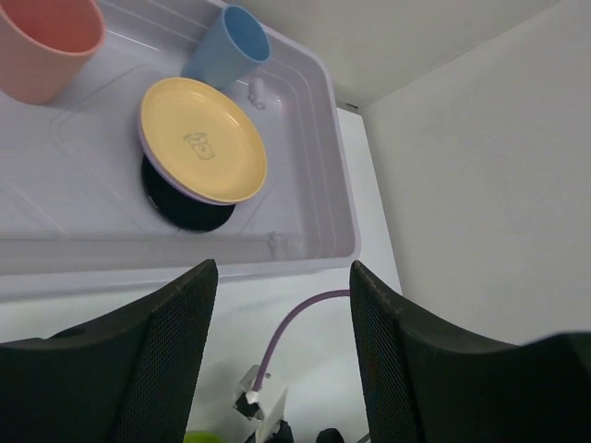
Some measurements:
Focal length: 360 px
Q1. Jaw opening for the blue cup?
[a] 157 mm
[b] 76 mm
[c] 109 mm
A1. b

Q2. Planning a pinch grasp on the pale orange plate seen at (201, 140): how wide is it?
[a] 386 mm
[b] 98 mm
[c] 194 mm
[d] 49 mm
A2. c

Q3. Need the blue cup's length.
[a] 346 mm
[b] 240 mm
[c] 115 mm
[d] 166 mm
A3. c

